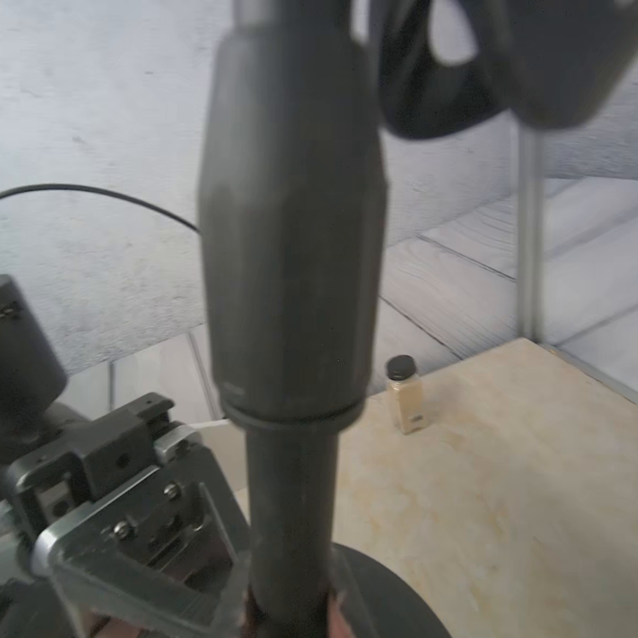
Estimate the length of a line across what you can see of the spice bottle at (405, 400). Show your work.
Physical size ≈ 11.3 cm
Edges: (400, 355), (410, 432)
Size in pixels = √((410 - 400)² + (432 - 355)²) = 78 px
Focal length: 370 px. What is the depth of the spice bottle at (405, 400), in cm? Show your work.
Depth = focal length × physical size / size in pixels = 370 × 11.3 / 78 = 53.6 cm
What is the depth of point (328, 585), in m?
0.073
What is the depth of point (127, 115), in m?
0.437
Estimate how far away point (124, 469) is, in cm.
14.9
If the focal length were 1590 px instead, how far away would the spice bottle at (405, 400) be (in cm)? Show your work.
Depth = focal length × physical size / size in pixels = 1590 × 11.3 / 78 = 230.3 cm
